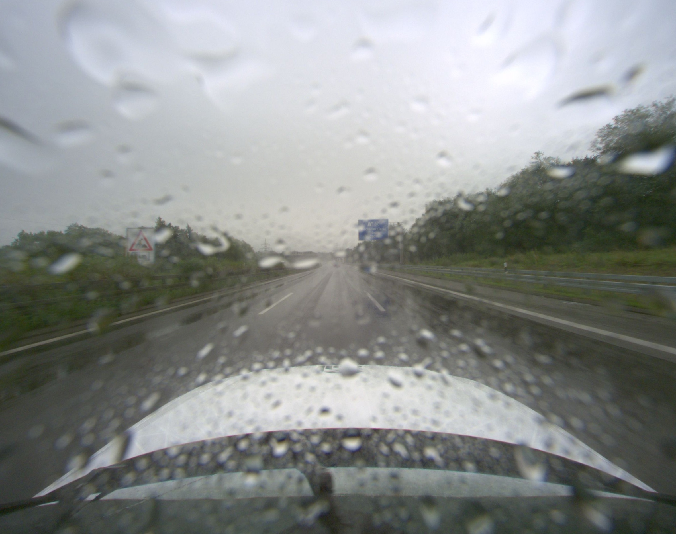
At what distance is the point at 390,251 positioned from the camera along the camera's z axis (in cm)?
4971

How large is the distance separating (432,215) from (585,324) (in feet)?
179

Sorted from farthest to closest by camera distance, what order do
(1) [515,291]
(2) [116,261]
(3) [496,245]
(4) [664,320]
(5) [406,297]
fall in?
(5) [406,297] → (3) [496,245] → (1) [515,291] → (2) [116,261] → (4) [664,320]

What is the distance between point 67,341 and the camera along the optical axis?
7498mm

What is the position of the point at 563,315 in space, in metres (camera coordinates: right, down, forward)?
(5.87, 1.23, 7.30)

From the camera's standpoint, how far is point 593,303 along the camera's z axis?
8.81 metres

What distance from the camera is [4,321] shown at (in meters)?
6.11

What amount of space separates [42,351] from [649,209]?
1700 centimetres

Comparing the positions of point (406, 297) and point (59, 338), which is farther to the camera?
point (406, 297)

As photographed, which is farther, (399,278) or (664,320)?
(399,278)

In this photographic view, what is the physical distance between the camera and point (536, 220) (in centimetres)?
3146

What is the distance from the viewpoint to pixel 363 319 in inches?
1957

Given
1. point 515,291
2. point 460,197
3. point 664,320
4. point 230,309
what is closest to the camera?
point 664,320

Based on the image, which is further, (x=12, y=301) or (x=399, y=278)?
(x=399, y=278)

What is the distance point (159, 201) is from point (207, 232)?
2.34 meters

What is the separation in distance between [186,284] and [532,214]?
3255 centimetres

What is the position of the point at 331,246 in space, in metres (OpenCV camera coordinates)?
(-1.22, -3.76, 50.06)

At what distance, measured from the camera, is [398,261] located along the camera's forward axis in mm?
49614

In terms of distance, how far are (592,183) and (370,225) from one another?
3038cm

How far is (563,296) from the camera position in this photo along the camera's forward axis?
10403 millimetres

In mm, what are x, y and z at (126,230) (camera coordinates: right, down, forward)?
(-9354, -1586, 12063)

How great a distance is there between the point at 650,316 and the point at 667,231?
2904mm

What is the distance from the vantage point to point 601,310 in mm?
7832
